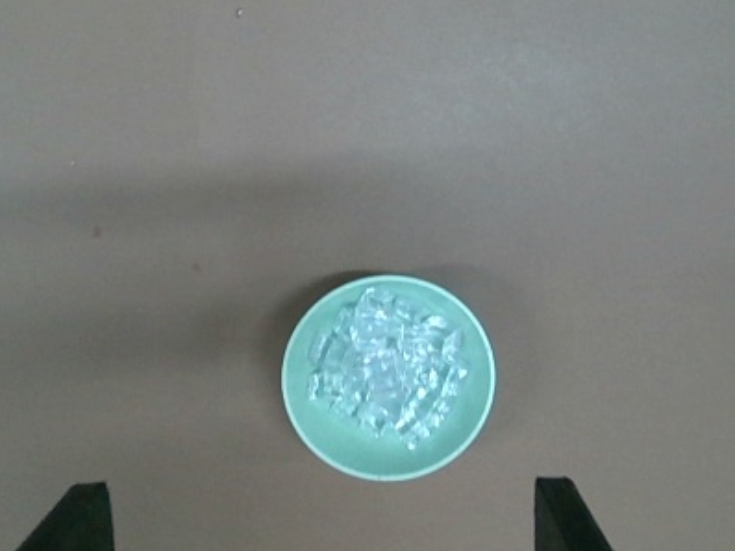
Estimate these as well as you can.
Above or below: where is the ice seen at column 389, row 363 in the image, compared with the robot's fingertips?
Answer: above
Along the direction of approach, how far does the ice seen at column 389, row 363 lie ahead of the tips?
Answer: 12.2 in
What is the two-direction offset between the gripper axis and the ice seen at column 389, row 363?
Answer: right by 1.0 in and down by 2.5 in
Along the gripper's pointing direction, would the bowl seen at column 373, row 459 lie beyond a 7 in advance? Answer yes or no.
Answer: yes
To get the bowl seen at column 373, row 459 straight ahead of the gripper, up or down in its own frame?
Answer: down
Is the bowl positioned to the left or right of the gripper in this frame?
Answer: right
